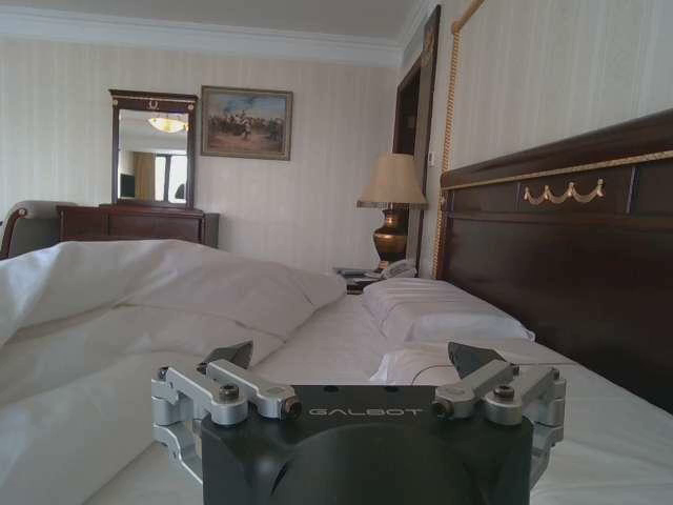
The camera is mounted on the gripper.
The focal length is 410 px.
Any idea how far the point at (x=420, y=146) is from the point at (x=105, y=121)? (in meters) Approximately 2.77 m.
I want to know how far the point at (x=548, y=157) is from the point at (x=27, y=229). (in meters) Close to 3.46 m.
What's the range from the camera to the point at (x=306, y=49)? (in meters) The point at (x=306, y=49) sits about 3.63 m away.
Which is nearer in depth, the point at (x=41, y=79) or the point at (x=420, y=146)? The closer one is the point at (x=420, y=146).
